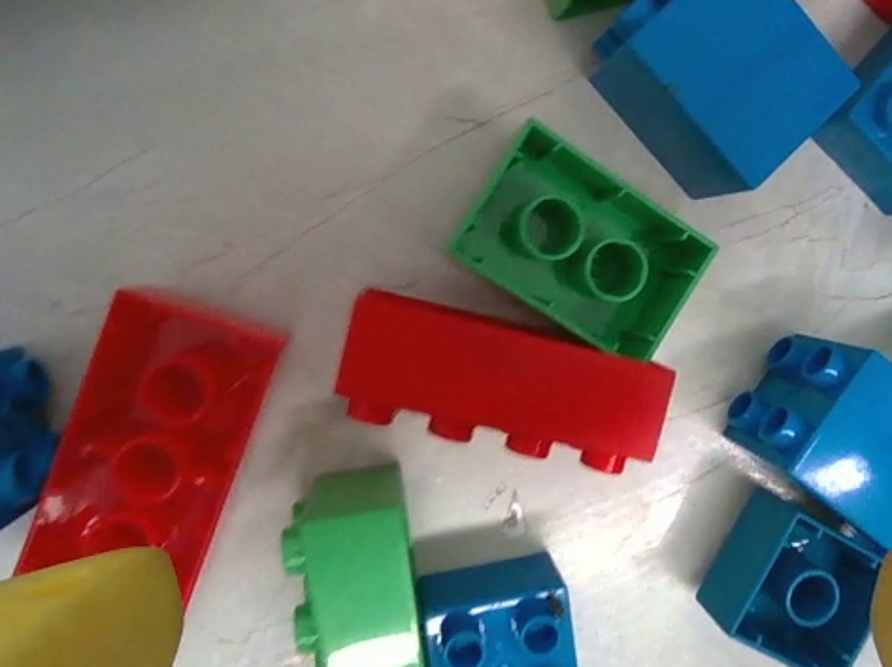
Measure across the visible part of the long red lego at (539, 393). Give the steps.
Actual size ≈ 6.3 cm
Endpoints: (344, 350), (664, 421)
Size in the image = √((664 - 344)² + (421 - 350)²) = 328 px
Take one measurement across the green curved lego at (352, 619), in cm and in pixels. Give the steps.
Actual size ≈ 2.4 cm
Endpoints: (298, 627), (418, 610)
Size in the image = √((418 - 298)² + (627 - 610)²) = 121 px
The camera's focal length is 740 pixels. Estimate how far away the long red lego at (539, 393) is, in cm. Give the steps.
Depth = focal length · actual size / size in the image = 740 · 6.3 / 328 = 14.2 cm
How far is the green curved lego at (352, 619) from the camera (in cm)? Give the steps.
Depth = focal length · actual size / size in the image = 740 · 2.4 / 121 = 14.7 cm
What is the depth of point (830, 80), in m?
0.146
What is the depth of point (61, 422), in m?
0.156
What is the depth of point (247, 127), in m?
0.159
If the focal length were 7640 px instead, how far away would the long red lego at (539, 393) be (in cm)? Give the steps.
Depth = focal length · actual size / size in the image = 7640 · 6.3 / 328 = 146.7 cm
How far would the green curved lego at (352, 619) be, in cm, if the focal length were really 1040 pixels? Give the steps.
Depth = focal length · actual size / size in the image = 1040 · 2.4 / 121 = 20.6 cm
